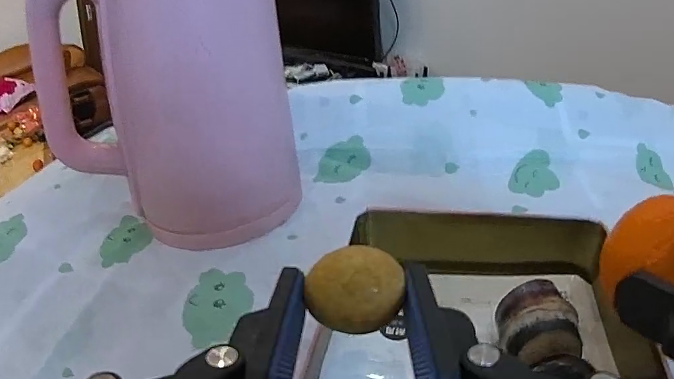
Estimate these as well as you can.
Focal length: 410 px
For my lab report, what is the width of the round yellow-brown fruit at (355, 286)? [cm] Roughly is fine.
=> 3cm
